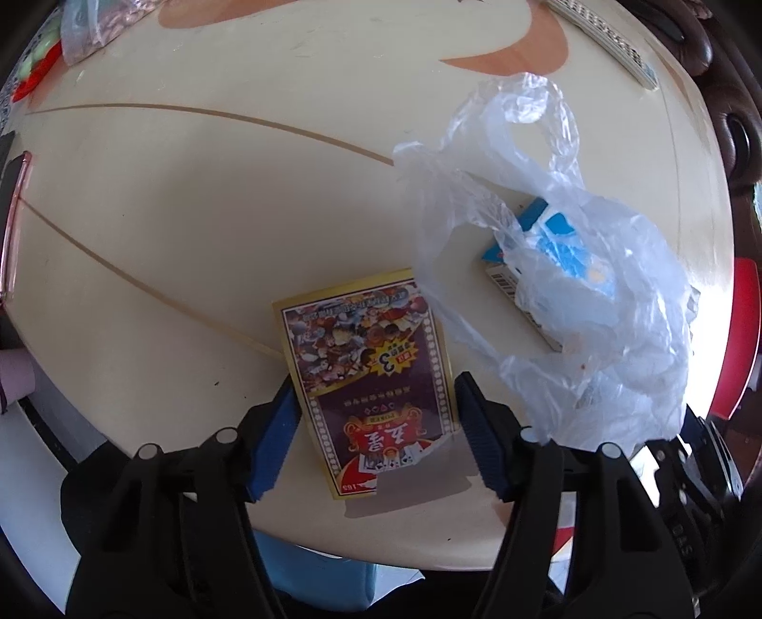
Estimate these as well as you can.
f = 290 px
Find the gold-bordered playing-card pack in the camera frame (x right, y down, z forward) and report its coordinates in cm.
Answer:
(-0.5, 2.7, 10.3)
